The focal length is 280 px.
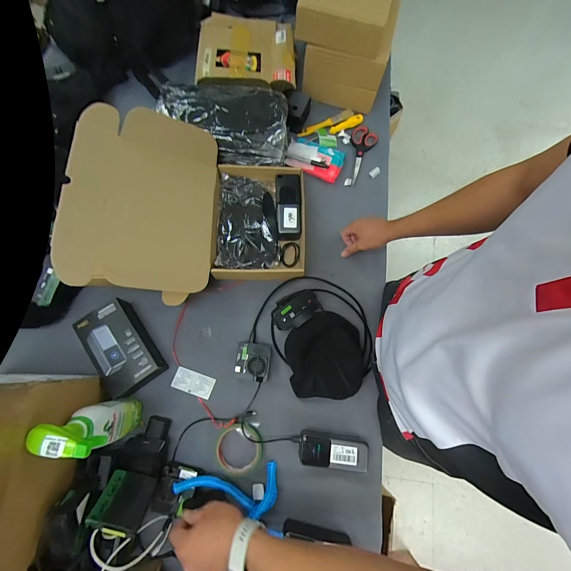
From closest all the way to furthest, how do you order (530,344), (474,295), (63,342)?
1. (530,344)
2. (474,295)
3. (63,342)

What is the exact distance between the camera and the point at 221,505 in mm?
423

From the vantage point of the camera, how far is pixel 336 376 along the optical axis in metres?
0.59

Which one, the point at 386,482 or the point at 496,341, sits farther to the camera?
the point at 386,482

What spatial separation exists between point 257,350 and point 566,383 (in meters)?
0.49

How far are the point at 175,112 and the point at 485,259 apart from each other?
66.9 centimetres

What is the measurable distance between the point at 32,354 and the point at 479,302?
2.696ft

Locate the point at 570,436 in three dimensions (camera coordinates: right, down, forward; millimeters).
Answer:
(167, 89, 167)

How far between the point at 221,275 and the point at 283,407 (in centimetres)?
31.3

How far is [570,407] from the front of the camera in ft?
0.56

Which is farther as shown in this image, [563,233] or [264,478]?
[264,478]

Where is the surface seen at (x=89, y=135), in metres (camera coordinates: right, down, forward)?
(-0.371, -0.285, 0.539)

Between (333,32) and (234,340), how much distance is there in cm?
73.1

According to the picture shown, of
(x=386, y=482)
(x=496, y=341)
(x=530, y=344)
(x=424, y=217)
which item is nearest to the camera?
(x=530, y=344)

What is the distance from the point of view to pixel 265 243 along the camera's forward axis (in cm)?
67.7

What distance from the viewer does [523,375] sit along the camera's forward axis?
19.9 cm

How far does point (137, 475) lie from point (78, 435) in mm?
151

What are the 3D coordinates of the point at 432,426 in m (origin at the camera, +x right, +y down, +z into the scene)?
(0.175, 0.168, 0.338)

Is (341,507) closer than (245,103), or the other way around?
(341,507)

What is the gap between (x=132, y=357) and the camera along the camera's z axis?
56.3 cm

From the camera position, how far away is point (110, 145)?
0.56 metres

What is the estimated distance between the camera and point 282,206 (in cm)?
66.3

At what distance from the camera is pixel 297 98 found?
743 millimetres
